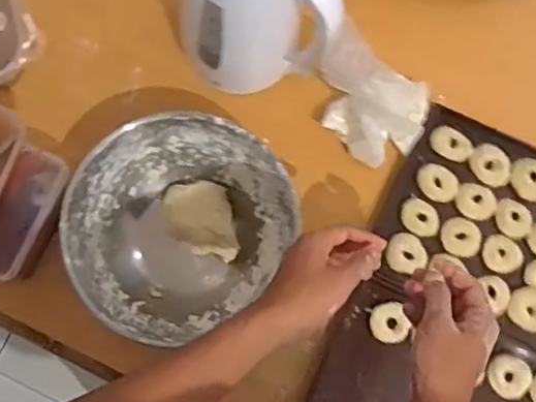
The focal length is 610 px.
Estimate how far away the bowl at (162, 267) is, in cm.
73.4
